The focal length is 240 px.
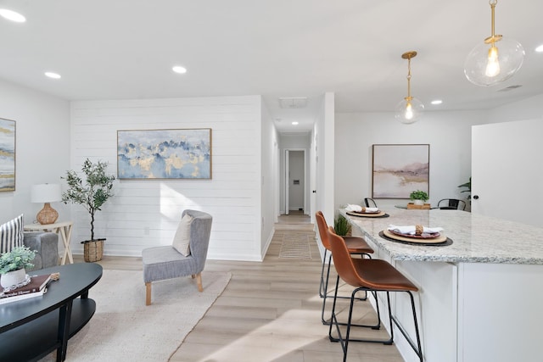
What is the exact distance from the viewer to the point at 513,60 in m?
1.48

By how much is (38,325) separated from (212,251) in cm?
220

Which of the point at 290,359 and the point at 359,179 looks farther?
the point at 359,179

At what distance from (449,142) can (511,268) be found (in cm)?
453

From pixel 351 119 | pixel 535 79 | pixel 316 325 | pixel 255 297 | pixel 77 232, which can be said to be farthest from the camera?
pixel 351 119

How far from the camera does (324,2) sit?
1.76 m

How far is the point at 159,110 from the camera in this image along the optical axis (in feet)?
12.9

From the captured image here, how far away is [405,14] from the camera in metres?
1.87

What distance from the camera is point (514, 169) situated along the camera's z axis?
142 inches

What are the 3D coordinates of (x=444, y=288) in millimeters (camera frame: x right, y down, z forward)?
(903, 563, 1274)

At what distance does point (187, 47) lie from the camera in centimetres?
238

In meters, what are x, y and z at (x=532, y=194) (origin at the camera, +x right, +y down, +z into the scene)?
(3.72, 0.19, 3.48)

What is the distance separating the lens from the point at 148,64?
2.76 meters

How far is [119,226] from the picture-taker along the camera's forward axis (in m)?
4.02

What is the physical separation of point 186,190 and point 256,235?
1341mm

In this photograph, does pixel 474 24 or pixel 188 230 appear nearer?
pixel 474 24

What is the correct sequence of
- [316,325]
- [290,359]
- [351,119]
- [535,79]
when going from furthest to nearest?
1. [351,119]
2. [535,79]
3. [316,325]
4. [290,359]

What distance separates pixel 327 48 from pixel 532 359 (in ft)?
8.42

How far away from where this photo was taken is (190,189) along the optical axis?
3.91m

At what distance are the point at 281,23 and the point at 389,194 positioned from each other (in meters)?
4.00

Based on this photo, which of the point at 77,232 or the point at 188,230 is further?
the point at 77,232

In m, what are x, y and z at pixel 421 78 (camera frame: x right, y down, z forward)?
(1.95, -1.34, 3.17)

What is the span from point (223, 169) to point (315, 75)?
193 centimetres
